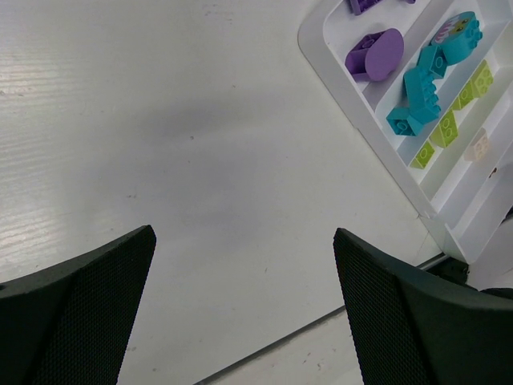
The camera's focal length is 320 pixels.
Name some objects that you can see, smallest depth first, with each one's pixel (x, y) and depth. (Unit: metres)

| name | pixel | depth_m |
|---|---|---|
| purple toy block | [377, 55] | 0.331 |
| teal toy block | [422, 99] | 0.364 |
| teal toy block | [459, 36] | 0.370 |
| teal toy block | [432, 58] | 0.381 |
| teal toy block | [400, 119] | 0.391 |
| lime green toy block | [423, 157] | 0.418 |
| lime green toy block | [444, 134] | 0.428 |
| lime green toy block | [466, 95] | 0.431 |
| lime green toy block | [481, 81] | 0.439 |
| white plastic tray | [465, 192] | 0.491 |

